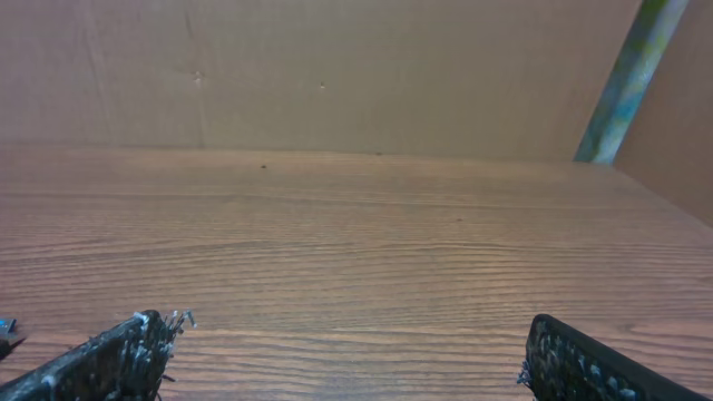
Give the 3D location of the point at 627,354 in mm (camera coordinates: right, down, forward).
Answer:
(233, 133, 304)

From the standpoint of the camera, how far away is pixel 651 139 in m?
0.60

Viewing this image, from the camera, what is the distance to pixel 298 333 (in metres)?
0.30

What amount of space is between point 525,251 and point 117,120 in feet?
2.07

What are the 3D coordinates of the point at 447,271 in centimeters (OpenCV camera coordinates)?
(9.9, 7.6, 38.2)

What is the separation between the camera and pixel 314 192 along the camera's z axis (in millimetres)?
507

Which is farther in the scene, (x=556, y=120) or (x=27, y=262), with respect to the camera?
(x=556, y=120)

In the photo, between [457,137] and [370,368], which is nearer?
[370,368]

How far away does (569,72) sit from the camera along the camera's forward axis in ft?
1.93

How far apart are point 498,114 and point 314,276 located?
44.4 centimetres

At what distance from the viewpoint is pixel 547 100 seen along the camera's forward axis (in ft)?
2.00

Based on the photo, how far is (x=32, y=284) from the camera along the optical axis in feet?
1.07

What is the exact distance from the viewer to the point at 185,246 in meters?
0.39

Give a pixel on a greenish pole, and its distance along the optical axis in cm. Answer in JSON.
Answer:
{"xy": [632, 78], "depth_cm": 60.1}

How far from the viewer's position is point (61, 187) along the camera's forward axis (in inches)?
18.49

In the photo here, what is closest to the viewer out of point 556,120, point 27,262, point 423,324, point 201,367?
point 201,367

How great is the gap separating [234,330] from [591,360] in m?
0.28

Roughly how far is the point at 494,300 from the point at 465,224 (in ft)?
0.43
